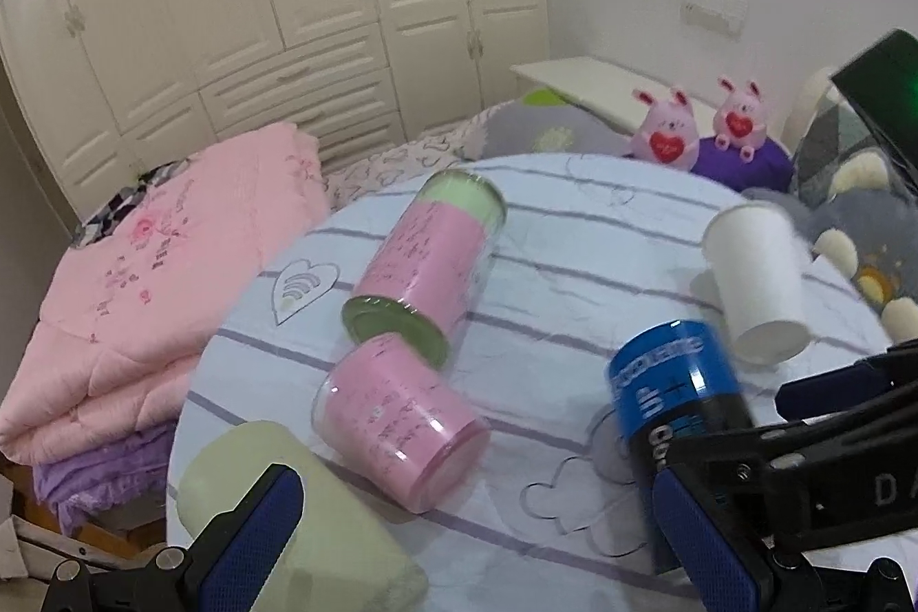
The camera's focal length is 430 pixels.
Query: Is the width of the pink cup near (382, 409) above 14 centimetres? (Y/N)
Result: N
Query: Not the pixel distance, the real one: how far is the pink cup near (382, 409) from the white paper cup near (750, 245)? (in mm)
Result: 231
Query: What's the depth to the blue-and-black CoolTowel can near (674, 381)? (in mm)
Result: 166
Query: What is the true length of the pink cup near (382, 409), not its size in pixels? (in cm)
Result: 8.0
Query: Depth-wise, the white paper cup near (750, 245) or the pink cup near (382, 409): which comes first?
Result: pink cup
